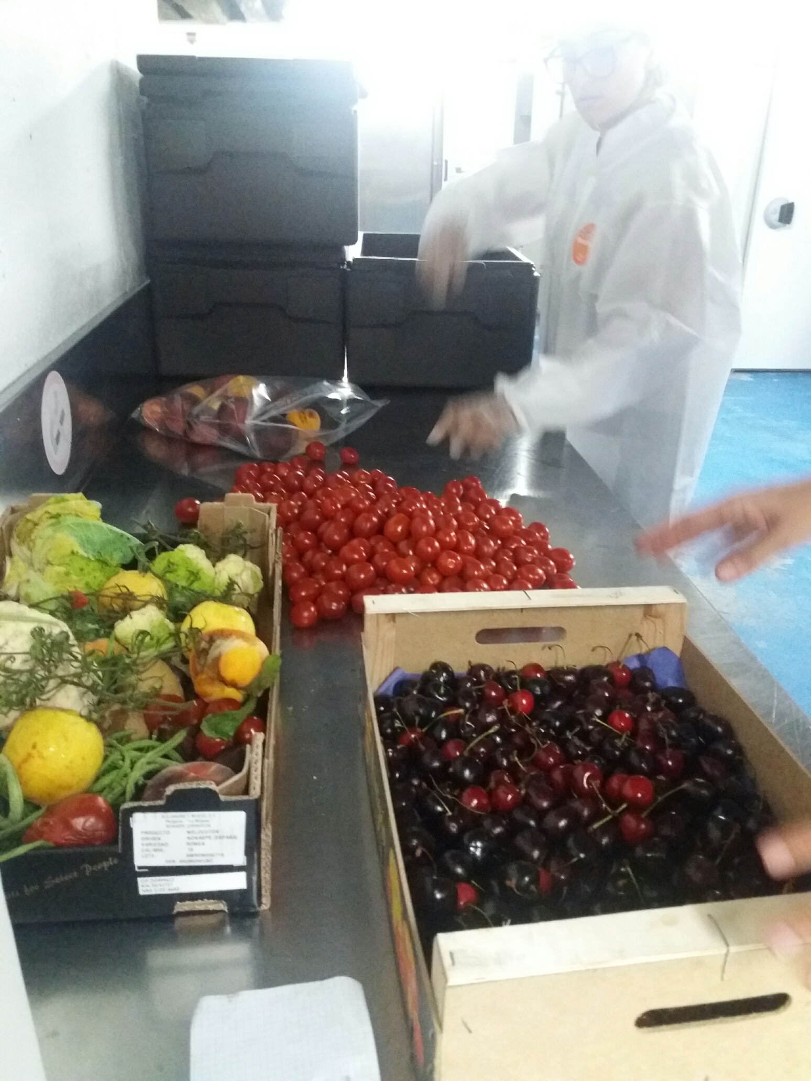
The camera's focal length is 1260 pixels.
> Tell me the distance from the viewpoint to the black plastic crate seen at (251, 150).
A: 1.5 m
B: 0.7 m
C: 2.1 m
D: 1.0 m
C
> What is the length of the stacked black crate seen at (249, 212) at its widest or tallest, whichever is longer? No need to be exact.
0.5 m.
> For a 0.2 m opening, is the stacked black crate seen at (249, 212) narrow enough?
A: No
B: Yes
A
> need width of the black plastic crate seen at (251, 150)
A: 0.4 m
B: 0.1 m
C: 0.2 m
A
> How far would I have to move to get from the stacked black crate seen at (249, 212) to the black plastic crate seen at (251, 150) in a straight line?
A: 0.2 m
B: 0.1 m
B
> Estimate how far from the lens the stacked black crate seen at (249, 212) is.
A: 2.2 m
B: 4.3 m
A
